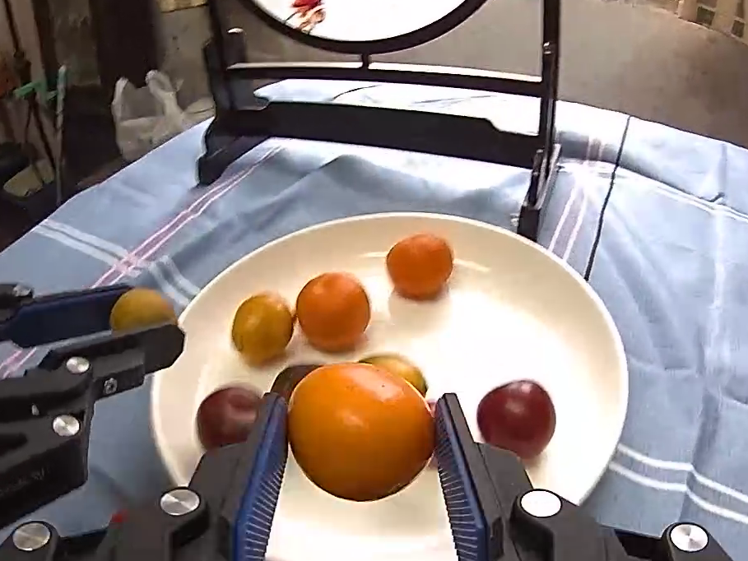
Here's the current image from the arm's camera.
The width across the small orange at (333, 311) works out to 4.2 cm.
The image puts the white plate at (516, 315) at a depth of 30.7 cm.
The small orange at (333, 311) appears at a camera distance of 28.5 cm.
